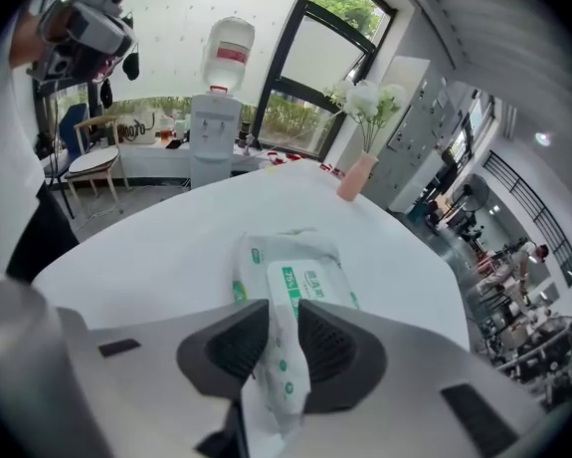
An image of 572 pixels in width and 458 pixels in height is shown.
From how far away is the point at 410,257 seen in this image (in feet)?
1.088

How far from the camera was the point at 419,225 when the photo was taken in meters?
2.205

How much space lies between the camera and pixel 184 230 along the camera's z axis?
17.2 cm

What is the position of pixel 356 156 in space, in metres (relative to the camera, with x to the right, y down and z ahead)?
(0.730, -0.736, 1.368)

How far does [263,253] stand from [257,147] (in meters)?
1.572

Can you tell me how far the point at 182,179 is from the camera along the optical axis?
3.841ft

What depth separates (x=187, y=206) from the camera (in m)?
0.199

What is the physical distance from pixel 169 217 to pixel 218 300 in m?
0.133

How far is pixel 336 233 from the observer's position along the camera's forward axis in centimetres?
28.1

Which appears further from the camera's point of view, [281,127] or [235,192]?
[281,127]

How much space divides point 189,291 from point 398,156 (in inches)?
70.88

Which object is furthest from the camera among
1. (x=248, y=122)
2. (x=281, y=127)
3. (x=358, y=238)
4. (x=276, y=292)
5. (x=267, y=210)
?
(x=281, y=127)

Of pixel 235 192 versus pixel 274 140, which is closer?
pixel 235 192

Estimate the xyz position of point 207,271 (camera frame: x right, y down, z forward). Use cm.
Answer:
(-8.7, 4.8, 15.2)

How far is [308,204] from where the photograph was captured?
0.316m

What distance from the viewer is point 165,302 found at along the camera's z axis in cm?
11.4

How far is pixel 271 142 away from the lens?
1.580 meters

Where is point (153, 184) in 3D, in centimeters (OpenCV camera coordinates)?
(-123.8, -40.6, 108.7)

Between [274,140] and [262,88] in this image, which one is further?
[274,140]

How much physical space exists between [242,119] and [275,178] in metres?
1.355

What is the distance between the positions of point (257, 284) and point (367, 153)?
0.377m

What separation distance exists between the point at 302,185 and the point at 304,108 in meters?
1.599

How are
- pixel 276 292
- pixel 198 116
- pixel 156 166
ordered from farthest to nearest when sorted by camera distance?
pixel 156 166, pixel 198 116, pixel 276 292
